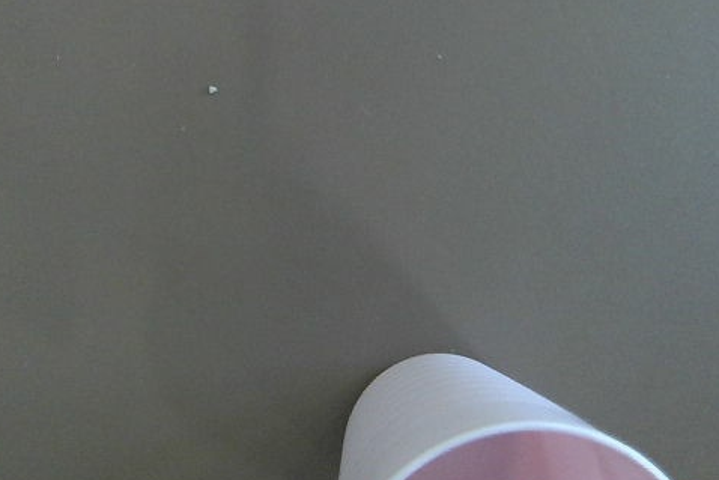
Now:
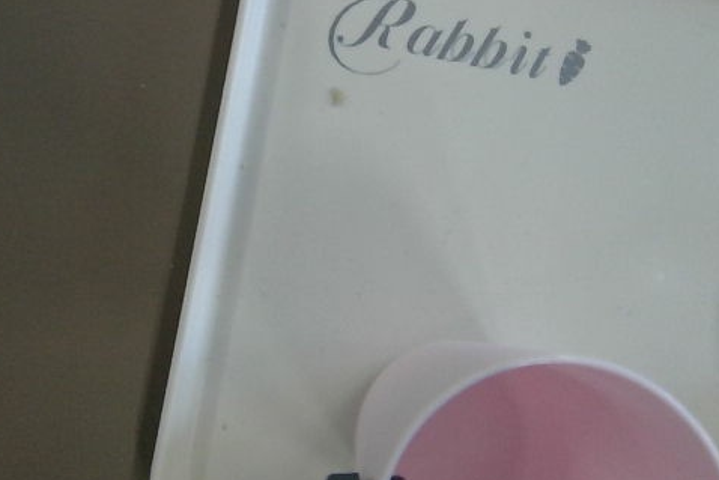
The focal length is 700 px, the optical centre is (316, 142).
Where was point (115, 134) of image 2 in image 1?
out of view
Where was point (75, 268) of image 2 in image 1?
out of view
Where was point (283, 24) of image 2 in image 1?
out of view
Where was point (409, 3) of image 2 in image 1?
out of view
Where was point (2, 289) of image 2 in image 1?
out of view
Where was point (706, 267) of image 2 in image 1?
out of view
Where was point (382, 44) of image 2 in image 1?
out of view
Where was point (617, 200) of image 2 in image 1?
out of view
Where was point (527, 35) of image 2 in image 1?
out of view
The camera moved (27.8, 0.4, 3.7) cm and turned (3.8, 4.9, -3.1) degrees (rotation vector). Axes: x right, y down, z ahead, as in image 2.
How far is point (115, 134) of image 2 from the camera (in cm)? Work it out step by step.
Same point in image 1: out of view, so can't triangulate
Depth by eye ≈ 21.3 cm
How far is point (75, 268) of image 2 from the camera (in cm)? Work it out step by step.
Same point in image 1: out of view, so can't triangulate
Depth by eye ≈ 20.9 cm
